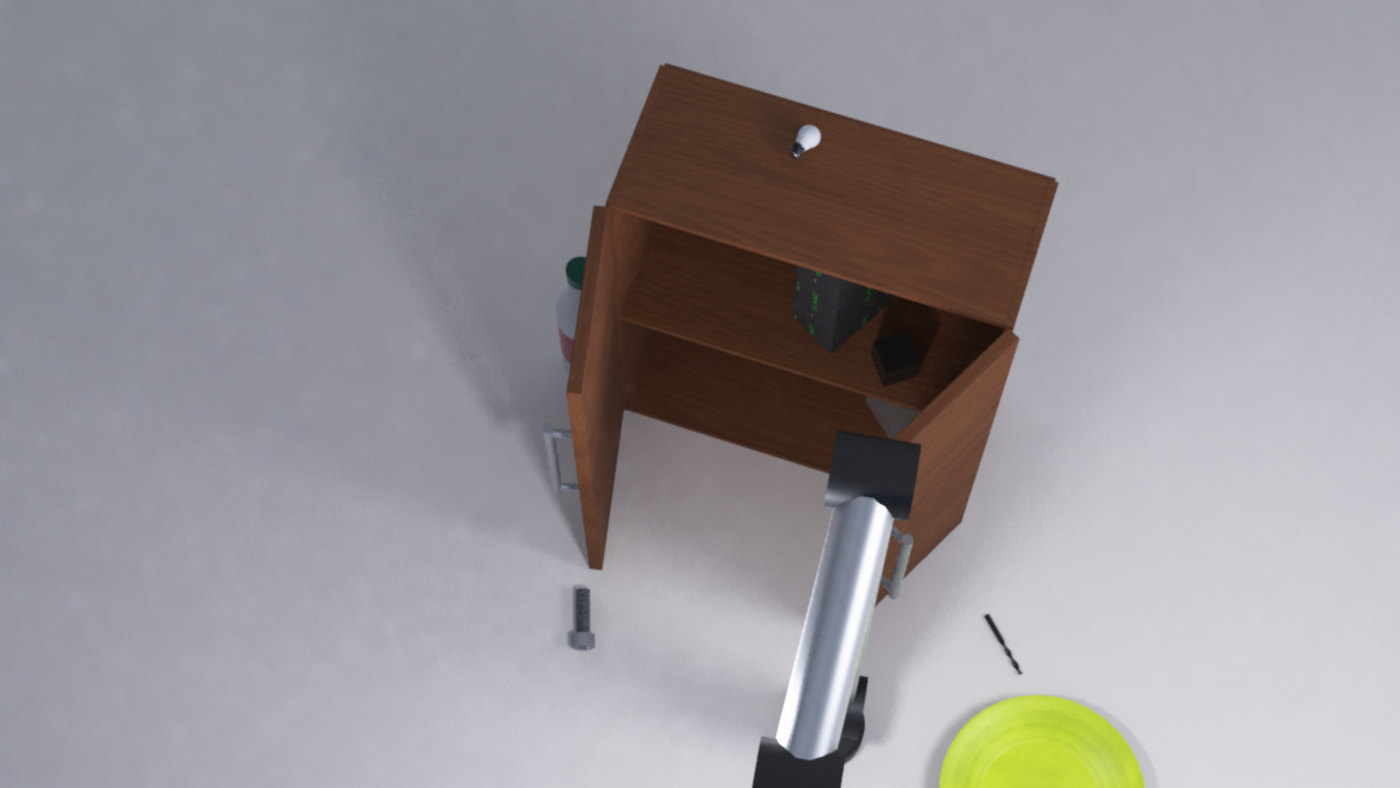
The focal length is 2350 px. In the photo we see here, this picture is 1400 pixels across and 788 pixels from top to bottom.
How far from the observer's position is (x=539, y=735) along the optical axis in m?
2.451

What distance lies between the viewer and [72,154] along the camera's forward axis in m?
2.711

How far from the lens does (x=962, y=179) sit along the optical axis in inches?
84.36

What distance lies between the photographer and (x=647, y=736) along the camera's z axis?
2451 mm

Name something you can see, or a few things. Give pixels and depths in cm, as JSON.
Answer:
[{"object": "cube", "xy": [895, 358], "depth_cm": 230.1}, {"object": "bolt", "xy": [583, 622], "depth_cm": 247.9}]

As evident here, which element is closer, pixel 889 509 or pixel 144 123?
pixel 889 509

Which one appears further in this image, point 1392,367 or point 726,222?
point 1392,367

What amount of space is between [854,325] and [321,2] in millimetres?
857

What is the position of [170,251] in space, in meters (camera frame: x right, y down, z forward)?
(-0.601, -0.162, 2.664)

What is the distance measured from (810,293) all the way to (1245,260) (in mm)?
647

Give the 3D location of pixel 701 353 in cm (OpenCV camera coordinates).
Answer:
(0.2, -4.5, 260.9)

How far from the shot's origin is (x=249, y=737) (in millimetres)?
2449

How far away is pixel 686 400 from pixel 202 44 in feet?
2.399

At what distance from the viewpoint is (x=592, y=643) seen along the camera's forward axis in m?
2.468

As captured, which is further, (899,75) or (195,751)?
(899,75)

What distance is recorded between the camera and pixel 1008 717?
2442 millimetres

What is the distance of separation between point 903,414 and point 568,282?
0.406m

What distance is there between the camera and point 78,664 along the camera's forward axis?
247.9cm
